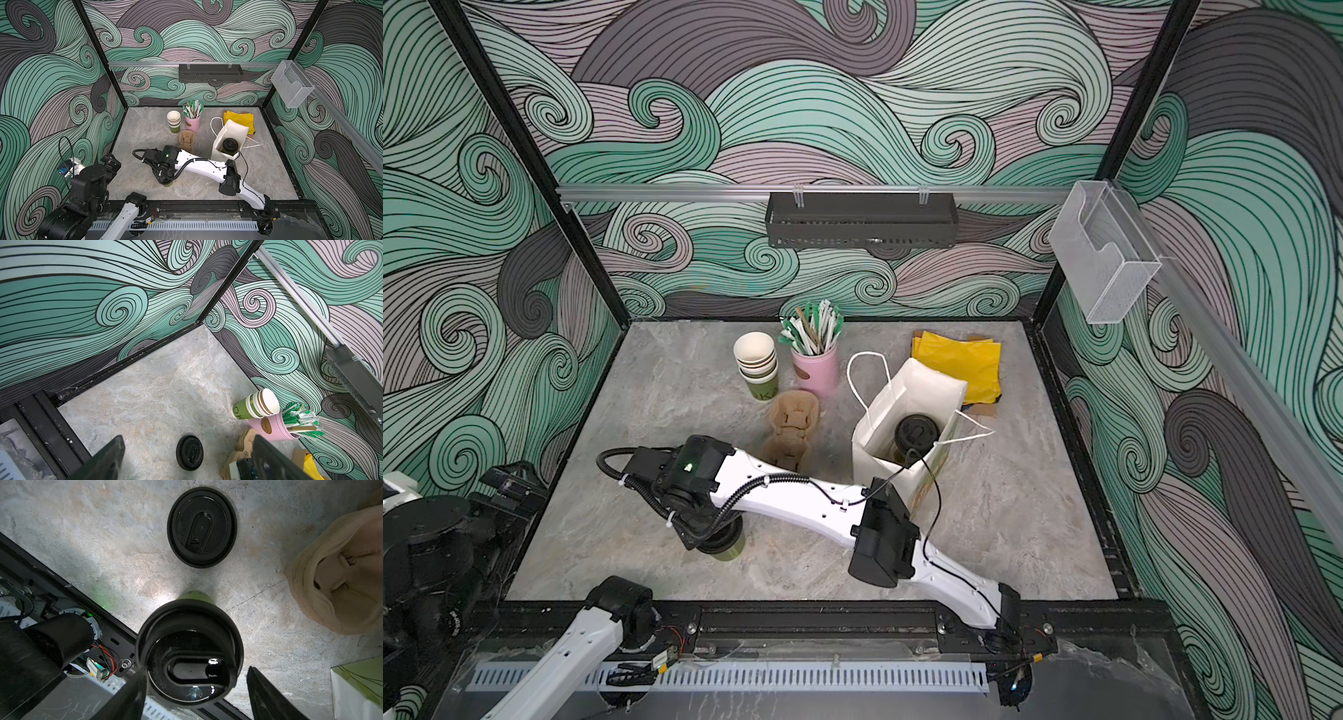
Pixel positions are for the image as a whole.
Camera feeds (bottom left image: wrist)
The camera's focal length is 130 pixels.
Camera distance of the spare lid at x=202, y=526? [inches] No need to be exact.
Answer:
6 inches.
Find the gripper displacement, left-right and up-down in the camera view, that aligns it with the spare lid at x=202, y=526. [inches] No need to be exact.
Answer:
0 inches to the right, 3 inches up.
